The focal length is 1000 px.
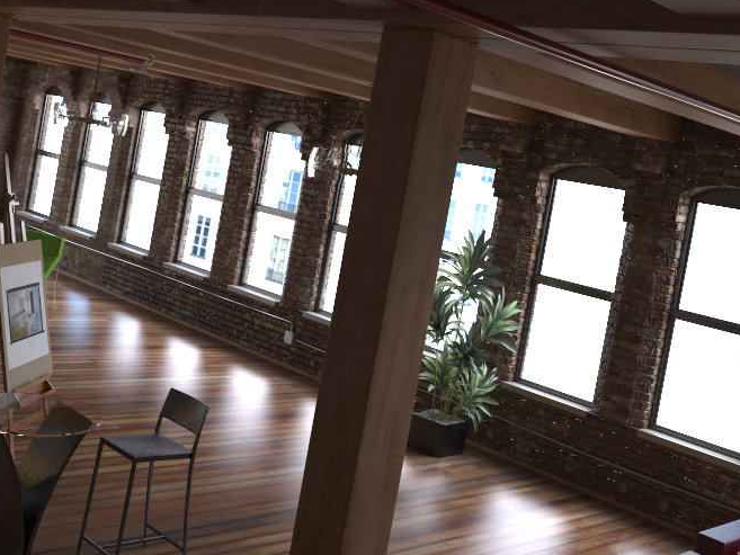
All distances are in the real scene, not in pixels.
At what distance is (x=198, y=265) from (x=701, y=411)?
722 centimetres

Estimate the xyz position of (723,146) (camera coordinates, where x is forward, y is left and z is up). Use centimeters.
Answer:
(798, -289, 106)

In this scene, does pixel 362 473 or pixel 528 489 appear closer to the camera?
pixel 362 473

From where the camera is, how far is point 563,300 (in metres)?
9.28

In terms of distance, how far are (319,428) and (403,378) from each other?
0.41m

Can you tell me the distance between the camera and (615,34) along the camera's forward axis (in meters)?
3.24

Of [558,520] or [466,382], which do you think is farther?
[466,382]

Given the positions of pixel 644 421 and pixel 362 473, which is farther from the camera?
pixel 644 421

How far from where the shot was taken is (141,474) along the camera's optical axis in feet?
24.3

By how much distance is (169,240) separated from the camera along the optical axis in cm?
1364

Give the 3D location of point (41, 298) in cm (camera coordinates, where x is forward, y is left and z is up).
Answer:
(711, 230, -14)

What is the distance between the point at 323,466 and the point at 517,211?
5.66 meters

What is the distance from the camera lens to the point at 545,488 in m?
8.78

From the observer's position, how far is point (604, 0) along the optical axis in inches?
126

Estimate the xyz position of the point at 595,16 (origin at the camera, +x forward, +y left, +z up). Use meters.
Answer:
(3.22, -0.75, 0.86)

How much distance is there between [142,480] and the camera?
731 centimetres

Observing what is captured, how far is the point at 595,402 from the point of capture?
29.1 ft

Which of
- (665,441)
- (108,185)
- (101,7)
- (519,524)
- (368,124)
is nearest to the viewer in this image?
(368,124)

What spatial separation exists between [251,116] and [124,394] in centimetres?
433

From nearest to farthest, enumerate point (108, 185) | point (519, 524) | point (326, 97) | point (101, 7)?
point (101, 7), point (519, 524), point (326, 97), point (108, 185)

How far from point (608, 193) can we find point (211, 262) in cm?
596

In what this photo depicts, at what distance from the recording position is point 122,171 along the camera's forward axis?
14.6 meters

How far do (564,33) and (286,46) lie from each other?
13.0 feet
